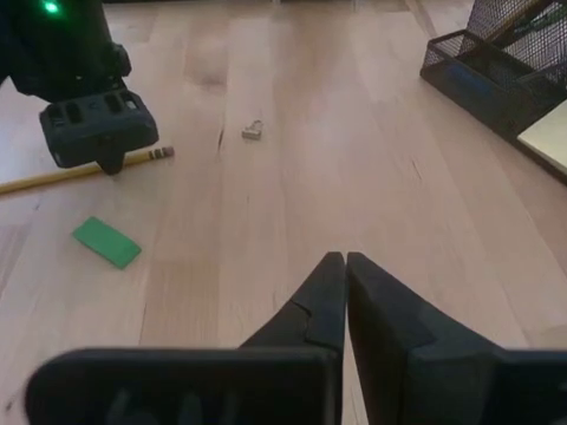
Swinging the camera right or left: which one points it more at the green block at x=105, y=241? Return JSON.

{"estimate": "left"}

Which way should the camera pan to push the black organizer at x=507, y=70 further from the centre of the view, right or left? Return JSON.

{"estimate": "left"}

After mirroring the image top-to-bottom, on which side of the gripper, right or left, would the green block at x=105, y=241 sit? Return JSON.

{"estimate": "left"}

